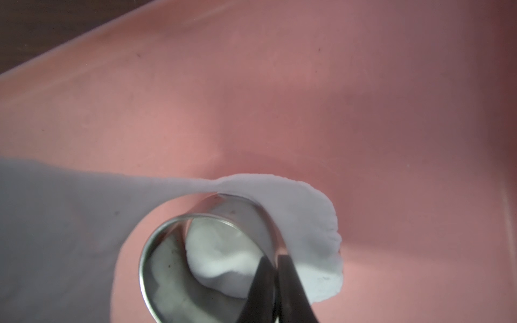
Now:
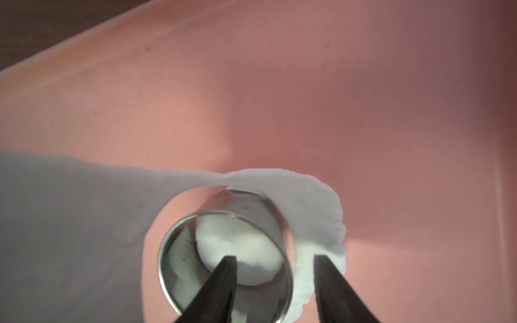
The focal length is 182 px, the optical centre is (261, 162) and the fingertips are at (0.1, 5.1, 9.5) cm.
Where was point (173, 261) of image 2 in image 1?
[155, 268]
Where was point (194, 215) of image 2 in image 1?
[178, 219]
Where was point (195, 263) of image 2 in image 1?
[181, 271]
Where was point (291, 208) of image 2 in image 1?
[283, 215]
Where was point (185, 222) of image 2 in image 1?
[170, 226]
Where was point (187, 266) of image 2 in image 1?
[173, 273]
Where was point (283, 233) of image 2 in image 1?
[274, 241]
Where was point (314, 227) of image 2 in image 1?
[307, 236]
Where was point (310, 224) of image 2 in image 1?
[302, 233]
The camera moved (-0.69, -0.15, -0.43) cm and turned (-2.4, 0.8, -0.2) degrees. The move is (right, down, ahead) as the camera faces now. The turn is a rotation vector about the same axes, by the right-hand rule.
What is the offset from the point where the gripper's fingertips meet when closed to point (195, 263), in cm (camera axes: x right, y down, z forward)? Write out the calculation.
Same point in image 1: (181, 271)
Lens distortion: small
Without the rotation = (181, 271) rotated by (2.4, -0.8, 0.2) degrees = (180, 261)
Disparity in x = 180 - 195 = -15 px
Pixels from centre = 180 - 261 = -81 px
Depth = (focal length * move right - pixels from centre * move ahead) / disparity = (182 * (-0.69) - (-81) * (-0.43)) / (-15) = (-125.58 - 34.83) / (-15) = -160.41 / (-15) = 10.7 cm
Right of the camera ≈ -4.0 cm
Down from the camera ≈ 5.6 cm
Offset = (right, down, depth) - fingertips = (-4.0, 5.6, 10.7) - (0.1, 5.1, 9.5) = (-4.1, 0.5, 1.2) cm
Would the fingertips close on that exact spot? maybe
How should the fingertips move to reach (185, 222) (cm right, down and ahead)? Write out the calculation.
Same point in image 1: (170, 226)
Lens distortion: small
Without the rotation = (170, 226) rotated by (2.4, -0.8, 0.2) degrees = (168, 218)
Disparity in x = 168 - 185 = -17 px
Pixels from centre = 168 - 261 = -93 px
Depth = (focal length * move right - pixels from centre * move ahead) / disparity = (182 * (-0.69) - (-93) * (-0.43)) / (-17) = (-125.58 - 39.99) / (-17) = -165.57 / (-17) = 9.7 cm
Right of the camera ≈ -4.1 cm
Down from the camera ≈ 3.0 cm
Offset = (right, down, depth) - fingertips = (-4.1, 3.0, 9.7) - (0.1, 5.1, 9.5) = (-4.2, -2.1, 0.2) cm
Would the fingertips close on that exact spot? maybe
